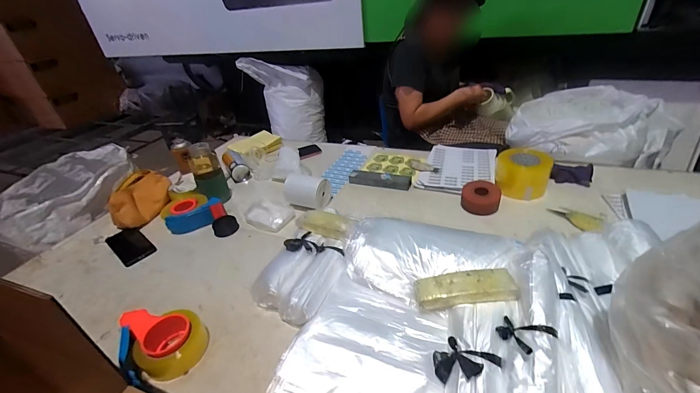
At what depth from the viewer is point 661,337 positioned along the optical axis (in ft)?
1.261

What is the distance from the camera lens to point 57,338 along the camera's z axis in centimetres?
77.6

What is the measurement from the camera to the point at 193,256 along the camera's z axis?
829 mm

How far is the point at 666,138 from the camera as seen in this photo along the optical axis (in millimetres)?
1320

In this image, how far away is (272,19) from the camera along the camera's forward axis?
205.5cm

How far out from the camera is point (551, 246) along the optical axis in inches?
25.57

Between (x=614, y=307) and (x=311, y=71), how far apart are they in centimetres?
215.7

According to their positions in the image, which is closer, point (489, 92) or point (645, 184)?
point (645, 184)

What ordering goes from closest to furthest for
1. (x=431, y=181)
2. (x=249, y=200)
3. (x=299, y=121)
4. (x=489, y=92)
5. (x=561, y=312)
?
(x=561, y=312) → (x=431, y=181) → (x=249, y=200) → (x=489, y=92) → (x=299, y=121)

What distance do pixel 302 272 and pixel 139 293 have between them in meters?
0.407

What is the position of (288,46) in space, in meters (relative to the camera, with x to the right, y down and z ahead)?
(-0.408, -1.006, 2.107)

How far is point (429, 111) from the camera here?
129.3 cm

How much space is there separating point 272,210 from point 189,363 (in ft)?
1.401

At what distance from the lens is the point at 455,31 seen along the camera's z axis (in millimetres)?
1223

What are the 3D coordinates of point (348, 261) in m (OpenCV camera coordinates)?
(-0.004, 0.140, 0.676)

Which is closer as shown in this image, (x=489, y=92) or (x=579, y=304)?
(x=579, y=304)

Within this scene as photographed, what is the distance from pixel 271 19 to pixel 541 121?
1.767 meters

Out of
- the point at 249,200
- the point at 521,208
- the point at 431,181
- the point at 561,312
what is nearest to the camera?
the point at 561,312

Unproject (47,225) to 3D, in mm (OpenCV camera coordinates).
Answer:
(-884, 85, 933)

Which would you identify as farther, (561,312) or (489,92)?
(489,92)

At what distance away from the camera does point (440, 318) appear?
563 mm

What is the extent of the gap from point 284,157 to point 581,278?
0.896m

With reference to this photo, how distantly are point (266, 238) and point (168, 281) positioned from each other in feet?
0.813
